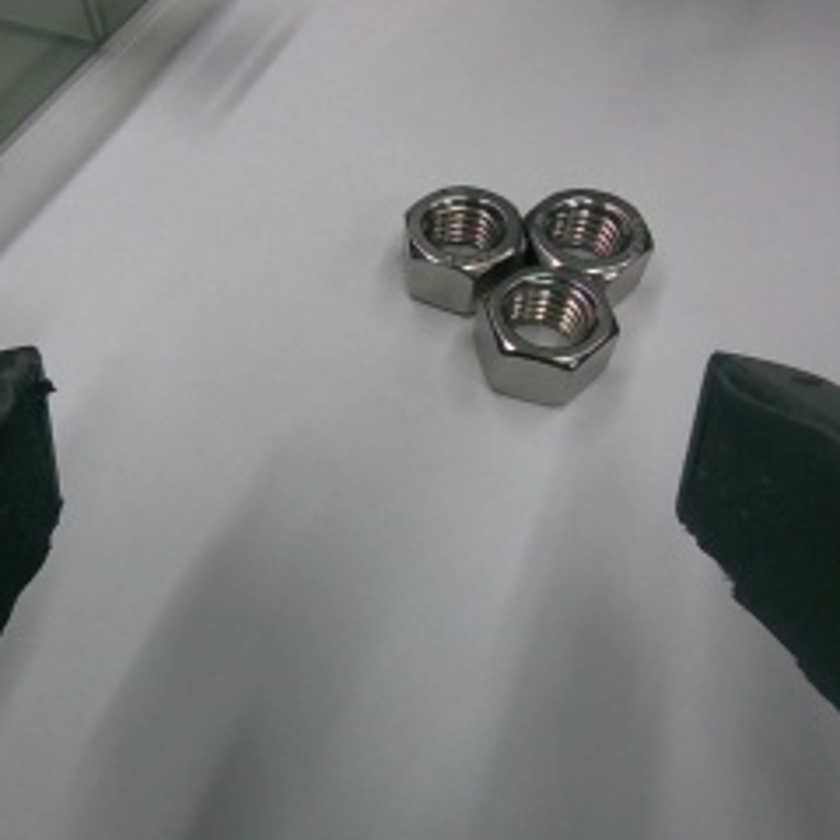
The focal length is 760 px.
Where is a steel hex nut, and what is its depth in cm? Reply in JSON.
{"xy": [589, 236], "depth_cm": 14.3}
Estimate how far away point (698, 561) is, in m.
0.11
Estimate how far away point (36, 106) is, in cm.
18.1
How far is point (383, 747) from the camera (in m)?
0.10
